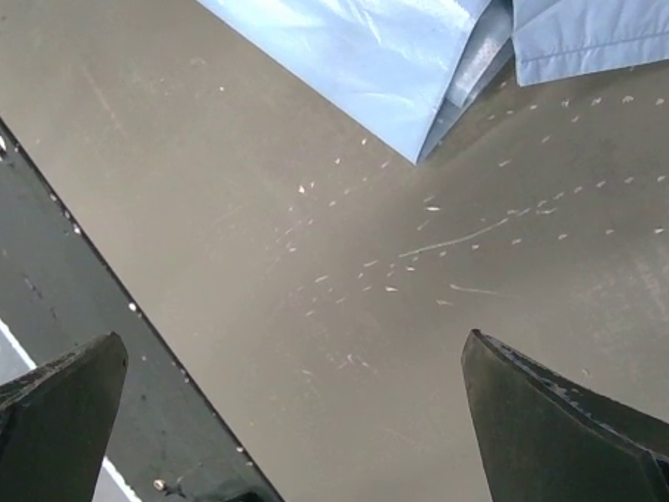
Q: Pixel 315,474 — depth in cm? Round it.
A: 31 cm
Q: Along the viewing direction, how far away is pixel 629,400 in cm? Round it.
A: 22 cm
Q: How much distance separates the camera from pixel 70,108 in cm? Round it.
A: 29 cm
